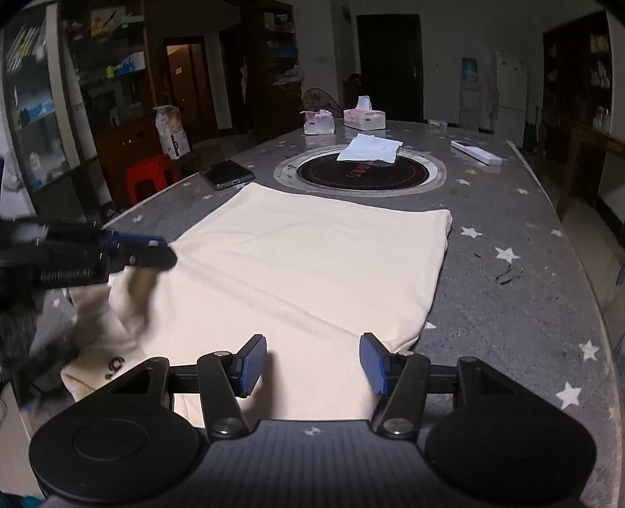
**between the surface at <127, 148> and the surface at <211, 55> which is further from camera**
Farther: the surface at <211, 55>

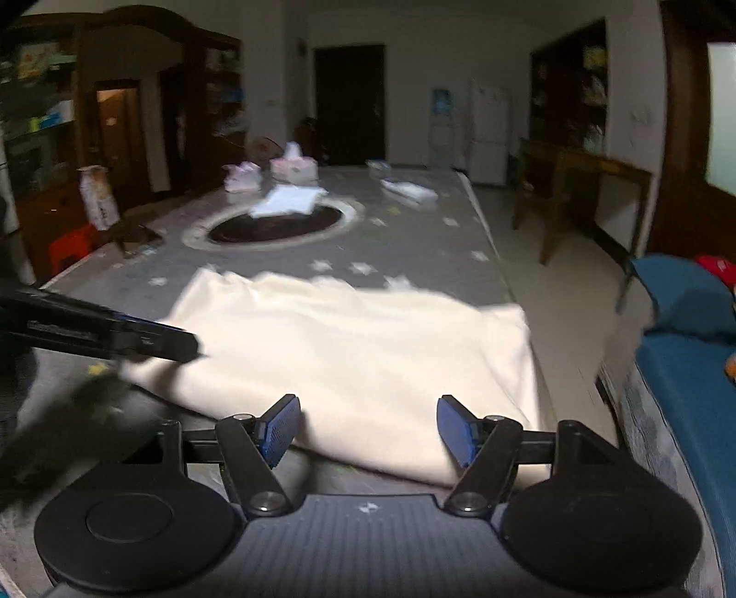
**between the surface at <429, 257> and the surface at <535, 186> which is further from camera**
Farther: the surface at <535, 186>

